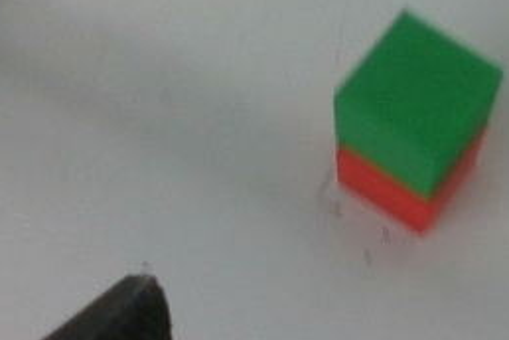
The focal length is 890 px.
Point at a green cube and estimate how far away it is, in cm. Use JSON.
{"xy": [417, 93], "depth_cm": 34.5}
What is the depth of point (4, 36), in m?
0.46
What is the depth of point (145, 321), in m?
0.10
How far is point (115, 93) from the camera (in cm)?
45.3
